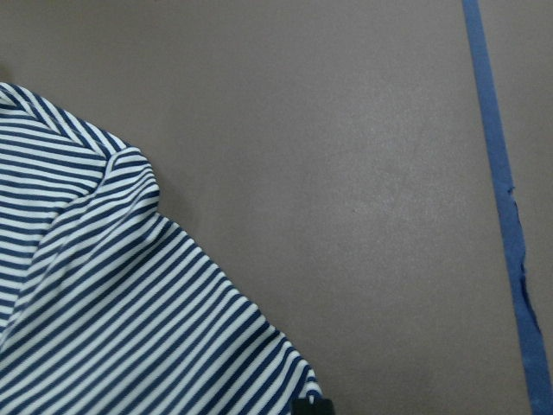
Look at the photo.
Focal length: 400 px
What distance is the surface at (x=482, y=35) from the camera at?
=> ~252 millimeters.
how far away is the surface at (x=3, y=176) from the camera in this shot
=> ~229 millimeters.
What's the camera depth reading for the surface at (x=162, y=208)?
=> ~217 millimeters.
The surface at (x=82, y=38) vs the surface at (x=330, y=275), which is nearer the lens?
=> The surface at (x=330, y=275).
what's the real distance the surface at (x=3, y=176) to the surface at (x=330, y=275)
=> ~193 millimeters.
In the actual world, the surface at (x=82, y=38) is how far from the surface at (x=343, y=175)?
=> ~209 millimeters.
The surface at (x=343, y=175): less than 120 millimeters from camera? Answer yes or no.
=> No.
